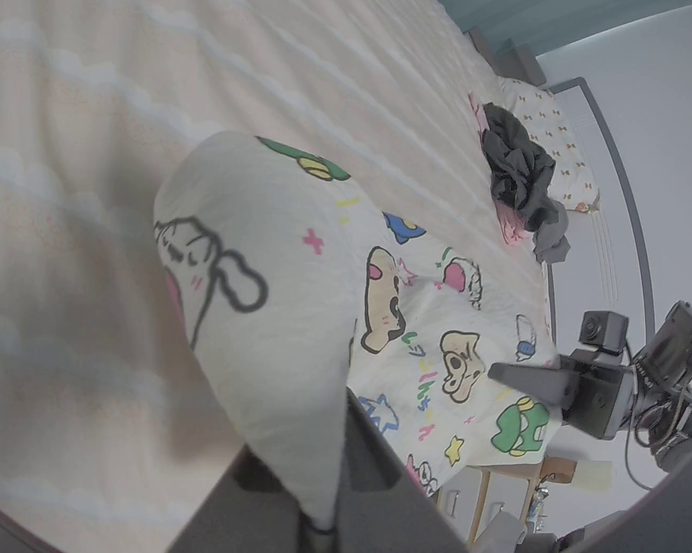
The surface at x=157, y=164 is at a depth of 0.13 m.
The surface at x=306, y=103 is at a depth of 0.21 m.
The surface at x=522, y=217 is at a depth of 0.55 m.
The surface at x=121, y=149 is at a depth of 0.11 m.
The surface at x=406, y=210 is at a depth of 0.31 m.
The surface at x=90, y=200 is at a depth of 0.10 m.
